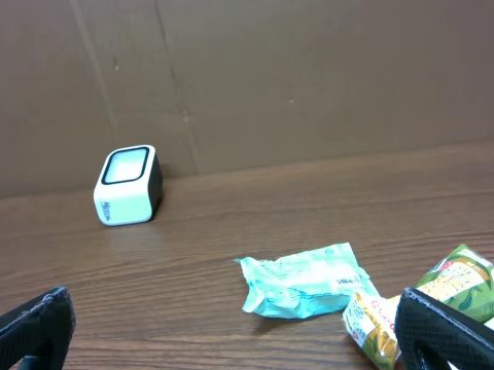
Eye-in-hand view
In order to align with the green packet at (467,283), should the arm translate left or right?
right
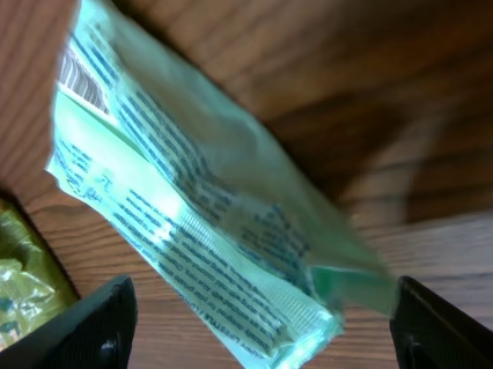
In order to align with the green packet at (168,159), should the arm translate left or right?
left
